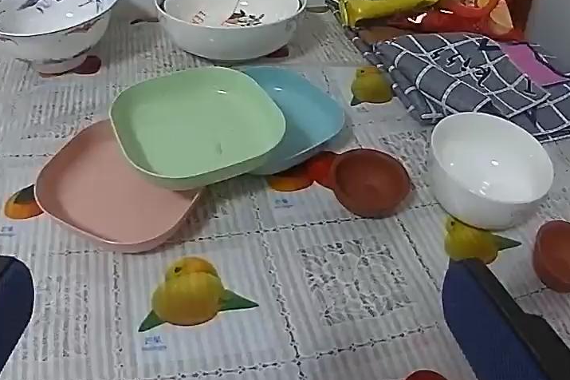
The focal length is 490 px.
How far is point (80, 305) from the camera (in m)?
0.340
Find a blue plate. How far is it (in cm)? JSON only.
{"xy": [315, 119], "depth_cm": 50.7}
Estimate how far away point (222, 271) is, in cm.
37.1
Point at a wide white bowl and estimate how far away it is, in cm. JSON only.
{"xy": [492, 173], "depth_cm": 43.1}
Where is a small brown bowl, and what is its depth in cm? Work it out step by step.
Position in the image: (367, 180)
Edges: (332, 183), (410, 183)
Apparent span = 410 - 332 = 78 px
Real span ~ 7.0 cm
Depth = focal length * real span / apparent span = 490 * 7.0 / 78 = 44.0 cm
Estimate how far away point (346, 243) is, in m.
0.393
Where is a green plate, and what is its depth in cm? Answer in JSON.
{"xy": [199, 126], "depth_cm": 45.3}
